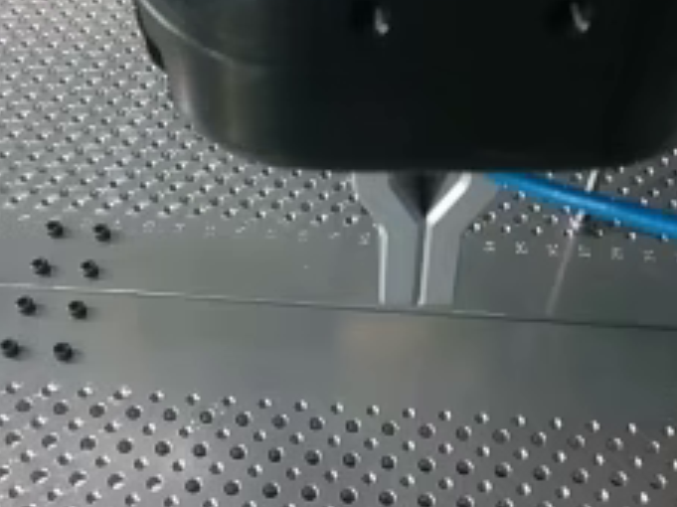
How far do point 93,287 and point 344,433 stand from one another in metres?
0.18

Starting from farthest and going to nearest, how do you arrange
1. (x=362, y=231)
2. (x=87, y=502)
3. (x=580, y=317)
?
1. (x=362, y=231)
2. (x=580, y=317)
3. (x=87, y=502)

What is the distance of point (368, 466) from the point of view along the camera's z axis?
1.567ft

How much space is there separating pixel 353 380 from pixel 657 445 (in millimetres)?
168

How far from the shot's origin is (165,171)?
61.6 centimetres

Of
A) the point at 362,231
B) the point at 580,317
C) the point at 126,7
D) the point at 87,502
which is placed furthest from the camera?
the point at 126,7

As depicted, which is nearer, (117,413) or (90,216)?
(117,413)

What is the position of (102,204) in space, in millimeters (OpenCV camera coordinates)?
(-154, -32, 595)

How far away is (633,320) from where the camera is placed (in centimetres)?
53.9

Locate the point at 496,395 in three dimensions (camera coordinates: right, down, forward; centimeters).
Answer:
(8.8, 7.9, 50.6)

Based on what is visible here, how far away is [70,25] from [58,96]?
85 millimetres

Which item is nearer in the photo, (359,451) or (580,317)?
(359,451)

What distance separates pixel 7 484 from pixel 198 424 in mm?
100

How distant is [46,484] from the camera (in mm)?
470

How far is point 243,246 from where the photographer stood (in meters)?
0.57

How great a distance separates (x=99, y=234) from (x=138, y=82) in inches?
5.98

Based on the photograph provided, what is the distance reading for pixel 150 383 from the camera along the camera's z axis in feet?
1.67

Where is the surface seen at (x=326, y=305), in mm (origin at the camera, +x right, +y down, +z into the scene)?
(-7, 31, 544)

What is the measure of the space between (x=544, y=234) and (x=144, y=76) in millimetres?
317

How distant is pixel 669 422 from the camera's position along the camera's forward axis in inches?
19.51

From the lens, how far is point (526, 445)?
486 millimetres

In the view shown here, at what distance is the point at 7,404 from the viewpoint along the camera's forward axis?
1.641ft
